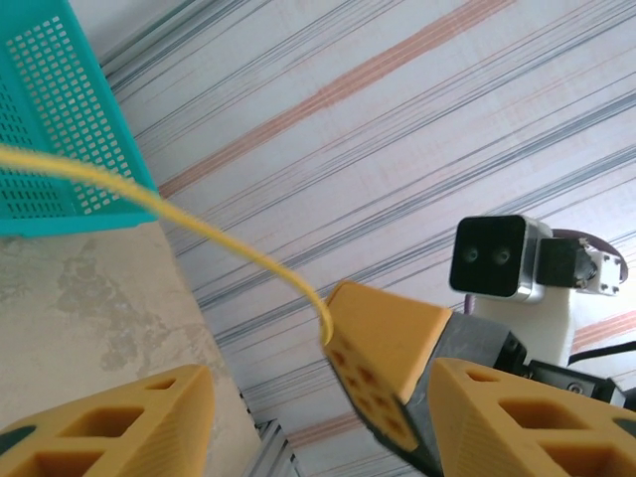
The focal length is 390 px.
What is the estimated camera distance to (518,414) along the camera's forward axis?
0.237 feet

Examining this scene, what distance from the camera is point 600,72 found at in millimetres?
556

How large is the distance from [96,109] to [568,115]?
2.183 feet

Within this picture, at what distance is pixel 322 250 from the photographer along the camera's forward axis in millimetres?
674

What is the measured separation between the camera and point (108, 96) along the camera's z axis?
49.7cm

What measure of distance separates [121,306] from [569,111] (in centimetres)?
69.4

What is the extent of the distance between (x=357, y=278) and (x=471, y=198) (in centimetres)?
22.7

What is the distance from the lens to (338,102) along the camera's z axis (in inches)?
25.47

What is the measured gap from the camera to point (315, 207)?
670mm

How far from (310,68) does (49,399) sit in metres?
0.581

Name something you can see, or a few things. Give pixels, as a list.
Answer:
- yellow cable [148, 194]

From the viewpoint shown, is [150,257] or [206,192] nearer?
[150,257]

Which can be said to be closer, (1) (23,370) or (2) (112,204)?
(1) (23,370)

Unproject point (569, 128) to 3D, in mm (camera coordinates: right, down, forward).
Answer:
(382, -160, 572)

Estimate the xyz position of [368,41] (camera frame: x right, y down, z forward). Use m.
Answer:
(0.088, -0.317, 0.627)

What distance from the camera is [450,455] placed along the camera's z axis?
81 mm

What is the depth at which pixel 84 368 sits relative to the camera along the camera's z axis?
0.420m

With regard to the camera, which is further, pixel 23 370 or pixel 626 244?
pixel 626 244
